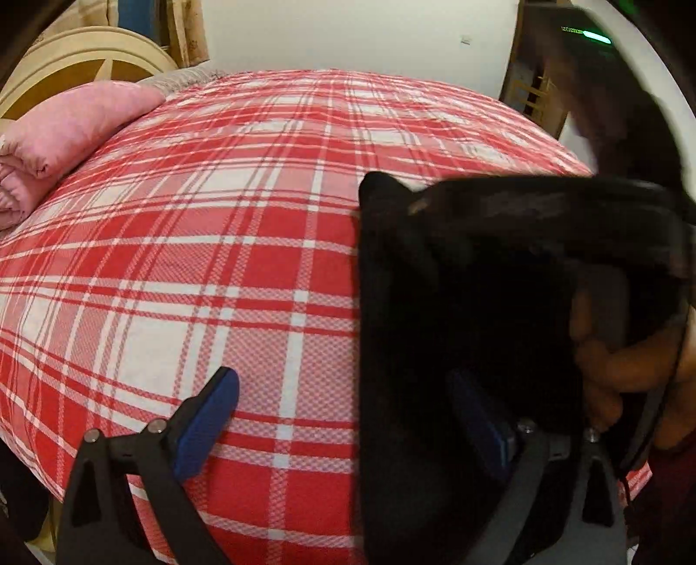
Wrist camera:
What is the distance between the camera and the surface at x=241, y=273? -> around 13.2 cm
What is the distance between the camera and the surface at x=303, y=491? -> around 8.0 cm
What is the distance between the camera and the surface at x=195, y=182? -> around 18.2 cm
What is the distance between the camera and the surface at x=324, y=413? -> around 9.9 cm
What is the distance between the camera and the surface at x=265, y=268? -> around 13.5 cm
